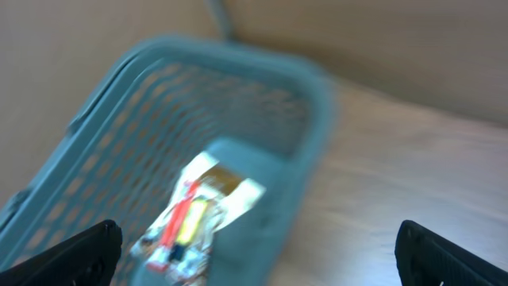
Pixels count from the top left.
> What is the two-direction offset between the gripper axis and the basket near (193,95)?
left: 103 mm and down: 46 mm
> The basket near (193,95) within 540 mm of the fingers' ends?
yep
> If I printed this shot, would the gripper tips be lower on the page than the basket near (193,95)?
yep
